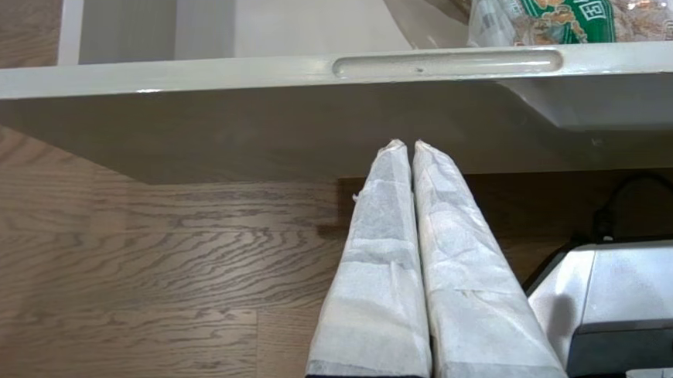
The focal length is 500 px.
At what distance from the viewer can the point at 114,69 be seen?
0.287 metres

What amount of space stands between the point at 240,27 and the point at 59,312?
652 millimetres

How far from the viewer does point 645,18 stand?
17.11 inches

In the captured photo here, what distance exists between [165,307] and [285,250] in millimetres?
226

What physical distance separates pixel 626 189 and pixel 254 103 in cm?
75.9

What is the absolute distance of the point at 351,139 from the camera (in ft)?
1.182

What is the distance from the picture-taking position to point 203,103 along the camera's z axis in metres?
0.298

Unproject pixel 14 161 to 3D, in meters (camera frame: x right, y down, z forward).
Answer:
(-0.597, -0.050, 0.962)

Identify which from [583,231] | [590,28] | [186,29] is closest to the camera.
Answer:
[590,28]

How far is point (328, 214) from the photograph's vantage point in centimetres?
87.1

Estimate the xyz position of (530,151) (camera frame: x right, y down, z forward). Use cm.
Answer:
(15.3, -3.0, 38.4)

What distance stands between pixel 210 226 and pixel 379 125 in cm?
62.3

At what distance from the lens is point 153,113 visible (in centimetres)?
31.2

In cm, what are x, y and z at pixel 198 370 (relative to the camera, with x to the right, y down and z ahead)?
(-22.8, 30.3, 84.7)

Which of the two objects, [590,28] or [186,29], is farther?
[186,29]

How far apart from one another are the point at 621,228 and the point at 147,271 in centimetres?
81.3

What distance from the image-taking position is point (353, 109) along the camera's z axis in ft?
1.000

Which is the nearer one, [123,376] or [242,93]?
[242,93]

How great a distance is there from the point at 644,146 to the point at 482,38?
15.3 cm

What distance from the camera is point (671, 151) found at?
39.0cm

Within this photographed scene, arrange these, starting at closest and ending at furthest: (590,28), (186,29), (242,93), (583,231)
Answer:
(242,93) → (590,28) → (186,29) → (583,231)

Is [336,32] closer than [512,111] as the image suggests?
No

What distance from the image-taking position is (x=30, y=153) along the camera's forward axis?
3.150ft
